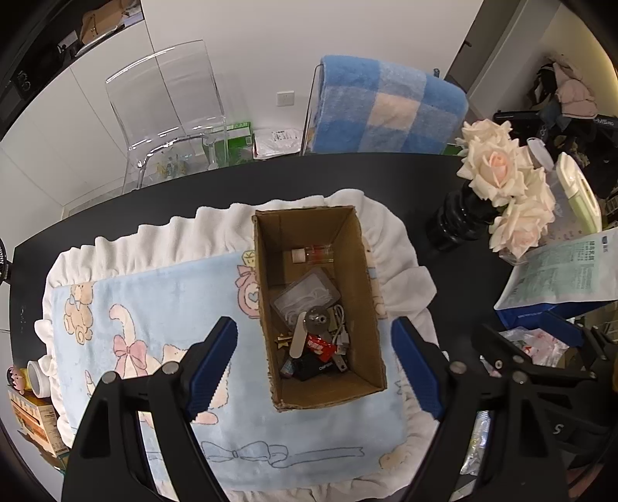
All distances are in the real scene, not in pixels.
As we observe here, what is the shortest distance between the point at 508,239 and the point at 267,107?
4.010 ft

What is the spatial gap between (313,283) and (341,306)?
0.05m

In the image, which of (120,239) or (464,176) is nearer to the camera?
(464,176)

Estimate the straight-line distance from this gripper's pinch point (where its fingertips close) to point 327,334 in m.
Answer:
0.20

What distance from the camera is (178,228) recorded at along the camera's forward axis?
35.7 centimetres

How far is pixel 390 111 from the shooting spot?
52.1cm

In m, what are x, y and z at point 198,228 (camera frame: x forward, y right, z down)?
(0.355, -0.190, -0.045)

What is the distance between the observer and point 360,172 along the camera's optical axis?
44.3 cm

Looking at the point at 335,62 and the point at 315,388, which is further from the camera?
the point at 335,62

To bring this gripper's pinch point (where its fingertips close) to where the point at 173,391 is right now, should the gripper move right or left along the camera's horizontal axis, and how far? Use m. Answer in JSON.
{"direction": "left", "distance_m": 0.052}

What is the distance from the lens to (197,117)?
3.188 feet

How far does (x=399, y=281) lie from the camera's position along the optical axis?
358 millimetres

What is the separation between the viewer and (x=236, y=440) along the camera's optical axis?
269mm

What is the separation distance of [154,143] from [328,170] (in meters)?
0.85

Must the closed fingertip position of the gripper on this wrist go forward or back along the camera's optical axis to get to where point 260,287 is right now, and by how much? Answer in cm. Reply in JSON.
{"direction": "forward", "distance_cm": 8.6}

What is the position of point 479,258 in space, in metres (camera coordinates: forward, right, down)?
(0.414, 0.348, 0.006)

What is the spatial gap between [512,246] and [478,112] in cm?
269.2

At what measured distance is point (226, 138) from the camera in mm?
806

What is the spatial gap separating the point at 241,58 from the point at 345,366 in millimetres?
1156

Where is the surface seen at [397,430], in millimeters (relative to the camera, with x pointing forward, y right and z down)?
(290, 135, 285)

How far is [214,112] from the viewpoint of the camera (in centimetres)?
79.4

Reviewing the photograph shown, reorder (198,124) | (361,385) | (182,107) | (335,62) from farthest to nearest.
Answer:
(182,107) > (198,124) > (335,62) > (361,385)

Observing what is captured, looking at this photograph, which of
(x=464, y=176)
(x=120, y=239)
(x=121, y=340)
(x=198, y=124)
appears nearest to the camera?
(x=464, y=176)

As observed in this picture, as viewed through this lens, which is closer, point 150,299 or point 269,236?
point 269,236

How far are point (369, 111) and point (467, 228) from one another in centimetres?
39.9

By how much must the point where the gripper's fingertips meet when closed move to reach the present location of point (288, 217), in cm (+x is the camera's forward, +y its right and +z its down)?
(12.4, -2.8, -7.5)

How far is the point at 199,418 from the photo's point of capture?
0.28 m
